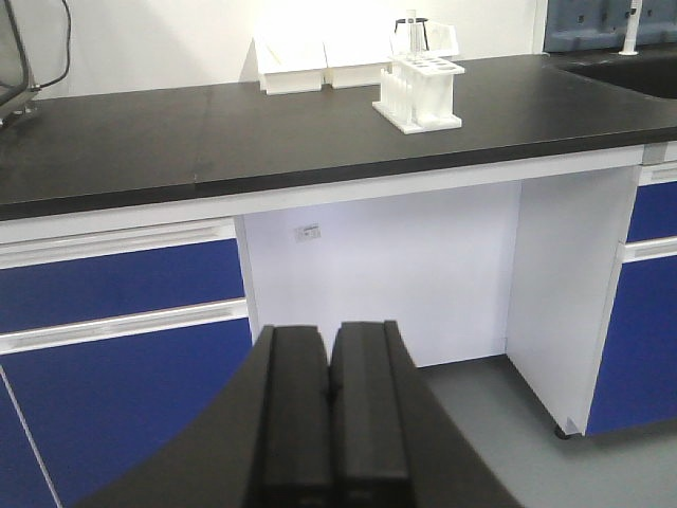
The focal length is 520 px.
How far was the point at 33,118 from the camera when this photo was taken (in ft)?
3.74

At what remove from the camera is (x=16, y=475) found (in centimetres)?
89.9

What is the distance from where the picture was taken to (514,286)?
1337mm

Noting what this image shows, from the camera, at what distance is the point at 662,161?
0.84m

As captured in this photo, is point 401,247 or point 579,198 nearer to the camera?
point 579,198

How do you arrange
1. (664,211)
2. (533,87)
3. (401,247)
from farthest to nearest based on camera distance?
(401,247) > (533,87) > (664,211)

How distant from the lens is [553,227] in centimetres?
112.1

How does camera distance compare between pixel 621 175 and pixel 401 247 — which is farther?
pixel 401 247

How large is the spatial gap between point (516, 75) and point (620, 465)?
89.7cm

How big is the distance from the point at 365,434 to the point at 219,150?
0.80m

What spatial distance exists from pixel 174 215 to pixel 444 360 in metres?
0.96

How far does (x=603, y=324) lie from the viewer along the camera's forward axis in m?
1.00

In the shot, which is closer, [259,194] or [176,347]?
[259,194]

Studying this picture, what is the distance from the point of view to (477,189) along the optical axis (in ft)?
4.02

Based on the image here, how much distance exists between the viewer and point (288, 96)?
117.7cm

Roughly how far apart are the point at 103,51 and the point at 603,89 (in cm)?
115.3

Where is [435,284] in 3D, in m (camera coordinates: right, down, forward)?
(0.280, 0.140, 1.319)

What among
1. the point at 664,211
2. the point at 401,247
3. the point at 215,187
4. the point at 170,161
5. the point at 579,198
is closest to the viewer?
the point at 215,187

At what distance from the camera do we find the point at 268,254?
1209 mm

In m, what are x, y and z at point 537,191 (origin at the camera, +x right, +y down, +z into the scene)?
(0.476, -0.085, 1.165)

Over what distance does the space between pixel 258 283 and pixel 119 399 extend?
44.3 cm

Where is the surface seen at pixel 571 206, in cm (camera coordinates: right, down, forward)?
(49.4, -4.5, 104.3)

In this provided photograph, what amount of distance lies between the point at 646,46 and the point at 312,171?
46.37 inches
